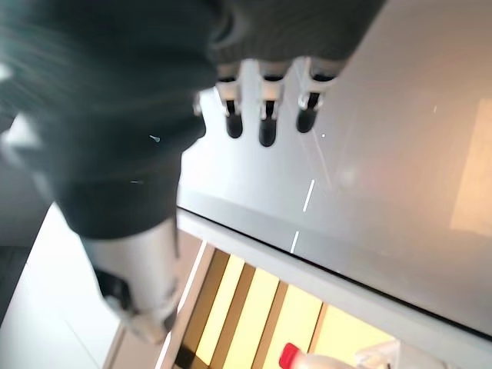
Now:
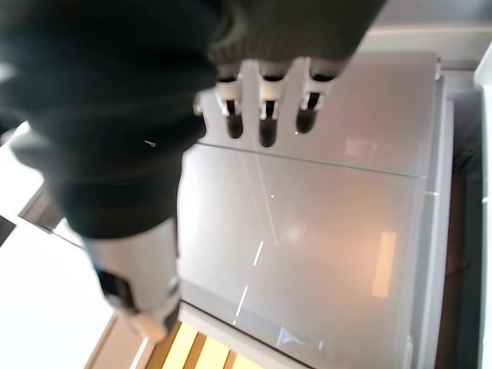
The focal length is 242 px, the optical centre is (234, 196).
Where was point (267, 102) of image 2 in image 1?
on the gripper
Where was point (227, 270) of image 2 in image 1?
[240, 170]
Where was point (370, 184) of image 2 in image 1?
out of view
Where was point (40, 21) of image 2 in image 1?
on the gripper
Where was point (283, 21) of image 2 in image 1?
on the gripper
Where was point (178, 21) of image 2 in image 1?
on the gripper
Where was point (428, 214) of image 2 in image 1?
out of view
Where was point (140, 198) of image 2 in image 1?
on the gripper
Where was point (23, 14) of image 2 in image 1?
on the gripper
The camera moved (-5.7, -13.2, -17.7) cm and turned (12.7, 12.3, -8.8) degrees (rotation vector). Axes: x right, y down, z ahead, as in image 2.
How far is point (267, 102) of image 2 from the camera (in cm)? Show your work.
In image 1: it moves with the camera, so can't triangulate
Depth by eye ~ 15.7 cm
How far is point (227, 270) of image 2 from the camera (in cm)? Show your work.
In image 1: (240, 170)
Lens distortion: small
Corrected for the turn = (240, 170) rotated by (-12.7, -12.3, 8.8) degrees = (187, 221)
Parallax in y = 221 - 270 = -49 px
Pixels from centre = 221 - 196 = 25 px
Depth = (focal length * move down - pixels from centre * move ahead) / parallax = (242 * (-13.2) - 25 * (-17.7)) / (-49) = (-3194.4 - (-442.5)) / (-49) = -2751.9 / (-49) = 56.2 cm
